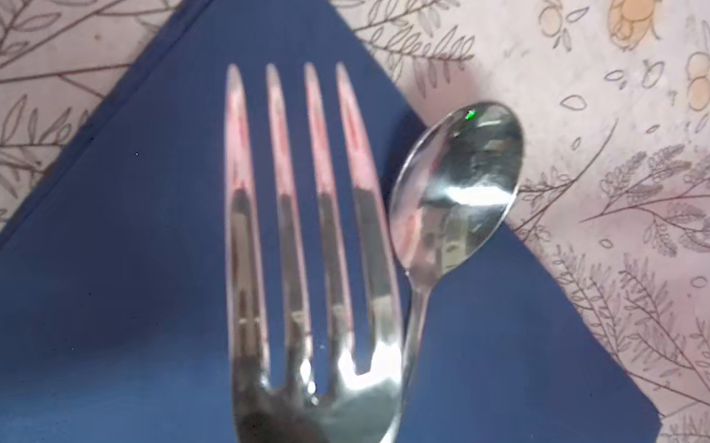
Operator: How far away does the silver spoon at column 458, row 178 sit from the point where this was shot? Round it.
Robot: 6 inches
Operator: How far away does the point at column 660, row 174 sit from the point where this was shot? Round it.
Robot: 7 inches
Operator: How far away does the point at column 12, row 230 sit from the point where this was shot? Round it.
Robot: 4 inches
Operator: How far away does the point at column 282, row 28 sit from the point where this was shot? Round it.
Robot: 5 inches
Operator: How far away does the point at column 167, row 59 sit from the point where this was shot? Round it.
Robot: 5 inches
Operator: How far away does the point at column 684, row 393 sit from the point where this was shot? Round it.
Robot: 8 inches
